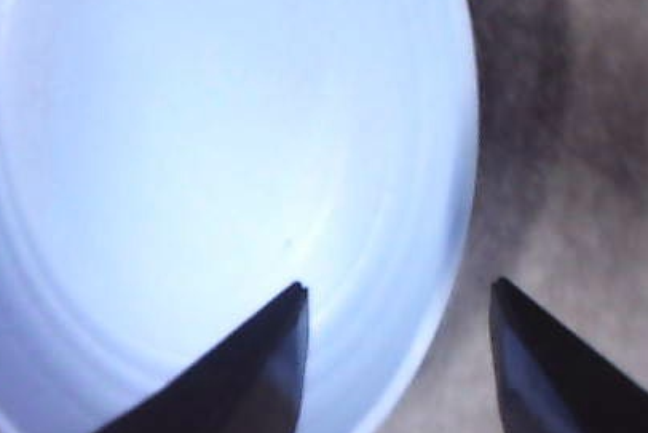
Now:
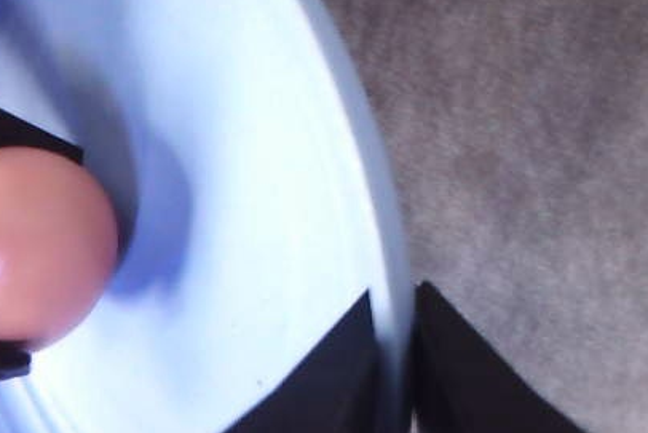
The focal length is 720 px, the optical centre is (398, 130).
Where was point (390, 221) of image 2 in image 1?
moved
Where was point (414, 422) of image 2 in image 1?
on the gripper
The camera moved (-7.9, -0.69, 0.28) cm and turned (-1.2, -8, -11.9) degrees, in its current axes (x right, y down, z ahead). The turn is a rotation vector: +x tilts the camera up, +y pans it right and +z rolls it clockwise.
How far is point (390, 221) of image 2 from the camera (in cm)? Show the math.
Match in image 1: it moved, so can't triangulate
Estimated depth ≈ 9.8 cm
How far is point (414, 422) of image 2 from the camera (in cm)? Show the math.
Match in image 1: it moves with the camera, so can't triangulate
Estimated depth ≈ 10.8 cm
